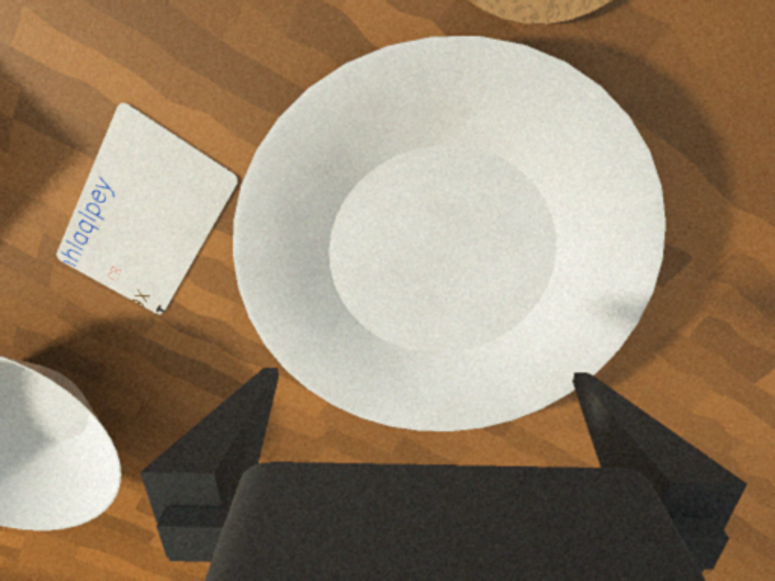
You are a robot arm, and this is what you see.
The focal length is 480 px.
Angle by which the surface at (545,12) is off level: 0 degrees
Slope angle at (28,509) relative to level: 45 degrees
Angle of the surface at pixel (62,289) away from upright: 90 degrees
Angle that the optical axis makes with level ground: 62 degrees
